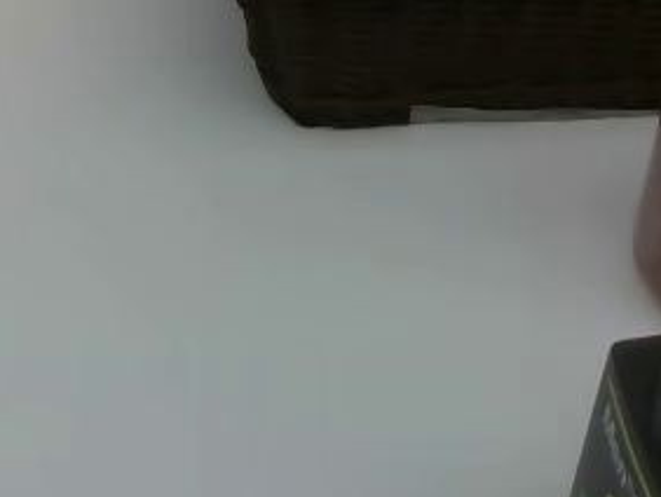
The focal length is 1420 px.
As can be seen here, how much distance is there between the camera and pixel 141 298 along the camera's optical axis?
1.608 feet

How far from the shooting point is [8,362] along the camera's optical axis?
18.44 inches

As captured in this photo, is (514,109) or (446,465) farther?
(514,109)

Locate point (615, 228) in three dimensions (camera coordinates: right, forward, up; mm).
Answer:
(101, 521, 7)

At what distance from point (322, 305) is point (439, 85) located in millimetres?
101

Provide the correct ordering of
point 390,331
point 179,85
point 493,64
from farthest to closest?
point 179,85 → point 493,64 → point 390,331

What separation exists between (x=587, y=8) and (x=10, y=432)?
24.4cm

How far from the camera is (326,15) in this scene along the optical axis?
49.8 centimetres

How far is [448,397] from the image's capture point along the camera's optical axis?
466mm

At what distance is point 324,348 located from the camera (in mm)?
478

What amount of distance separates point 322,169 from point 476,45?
0.235ft

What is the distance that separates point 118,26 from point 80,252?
0.419 feet

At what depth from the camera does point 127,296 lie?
1.610 feet

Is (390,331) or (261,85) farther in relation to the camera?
(261,85)

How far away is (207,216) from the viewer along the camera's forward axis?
0.518 m

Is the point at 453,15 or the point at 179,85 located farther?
the point at 179,85

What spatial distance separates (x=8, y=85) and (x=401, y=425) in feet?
0.727

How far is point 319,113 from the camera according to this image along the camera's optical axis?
21.45 inches

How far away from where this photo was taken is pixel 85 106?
557 millimetres

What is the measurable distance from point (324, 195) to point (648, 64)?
0.126 meters

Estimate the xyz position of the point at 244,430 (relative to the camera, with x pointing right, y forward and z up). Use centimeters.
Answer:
(-2.7, 45.3, -5.8)

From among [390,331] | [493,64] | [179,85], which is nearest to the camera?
[390,331]

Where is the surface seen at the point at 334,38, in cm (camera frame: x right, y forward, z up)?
(0.1, 50.8, 7.4)
